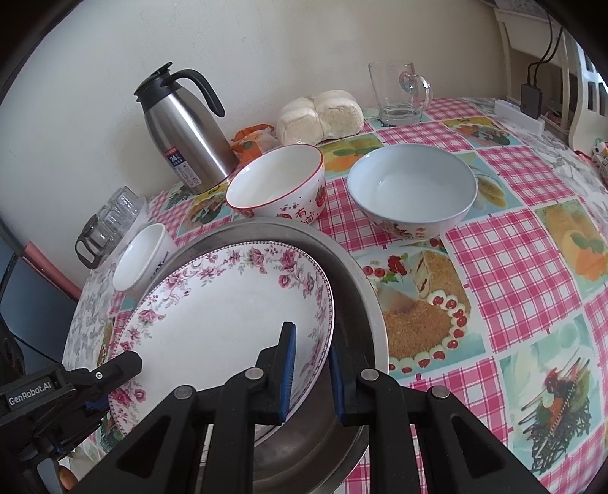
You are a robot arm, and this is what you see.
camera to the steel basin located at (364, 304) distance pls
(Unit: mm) 125 millimetres
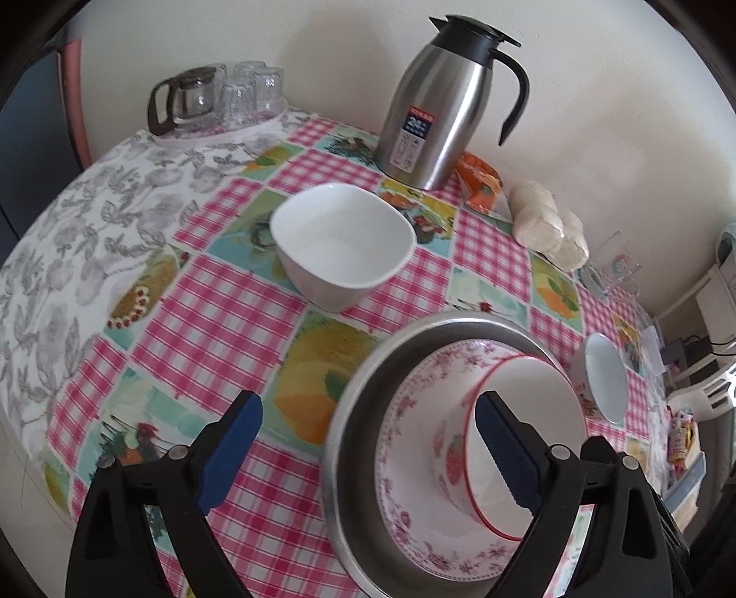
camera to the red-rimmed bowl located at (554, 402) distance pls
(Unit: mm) 161 millimetres
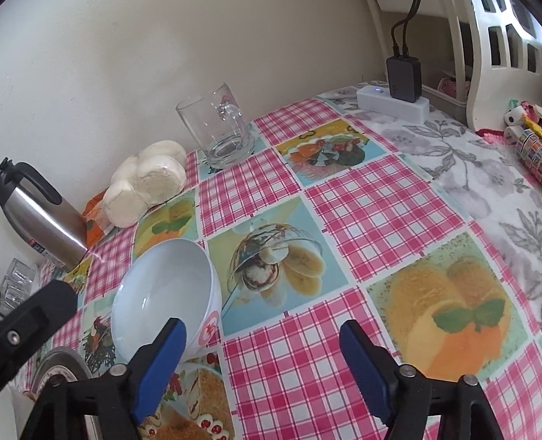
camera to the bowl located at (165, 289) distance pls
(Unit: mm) 204 millimetres
